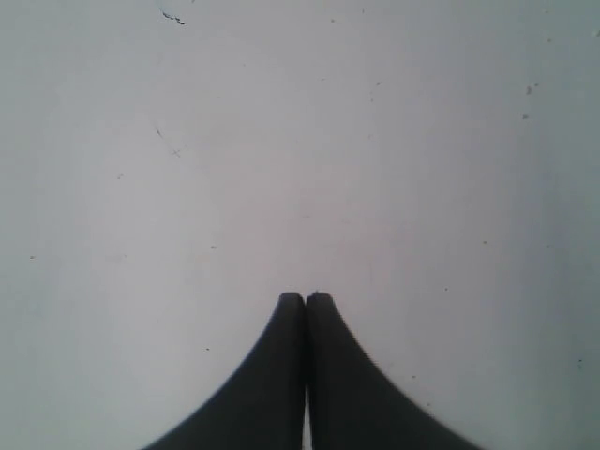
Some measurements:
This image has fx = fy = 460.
I'd like the distance from the camera to point x=397, y=148. I need it in centimeters. Round it. Spell it out.
twenty-eight centimetres
Which would the camera see as farther away: point x=367, y=180 or point x=367, y=387?
point x=367, y=180
what depth is point x=270, y=141 at
I need it in centimeters. Round it. Spell it out.
twenty-eight centimetres
Report the depth value at point x=130, y=310. I need it in centimeters. Round it. Spell it out.
twenty-eight centimetres
How far away from the viewer does point x=35, y=375 sit in centimeters? Round it. Spell it out.
twenty-eight centimetres
Point x=188, y=366 — depth in centimeters? Round it. Spell it out.
twenty-eight centimetres
